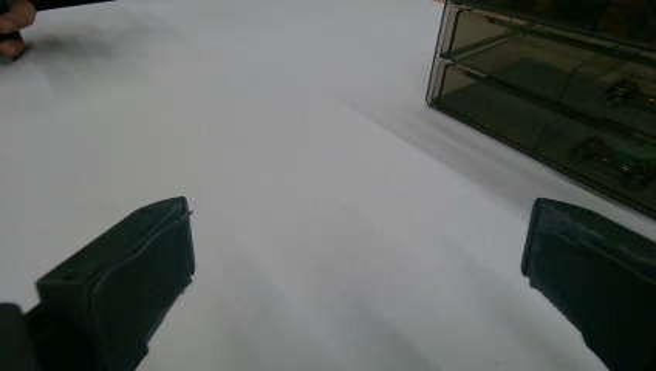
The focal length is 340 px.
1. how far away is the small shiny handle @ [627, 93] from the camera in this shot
approximately 6.0 inches
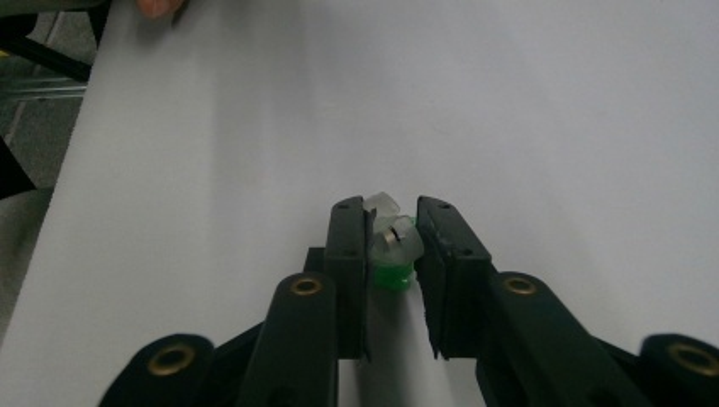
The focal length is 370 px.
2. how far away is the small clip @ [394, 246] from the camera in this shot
approximately 3.6 inches
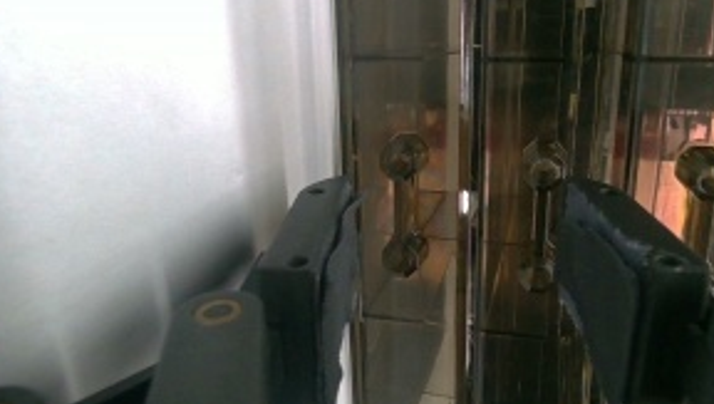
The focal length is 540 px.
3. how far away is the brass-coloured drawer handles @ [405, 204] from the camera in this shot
approximately 4.7 inches
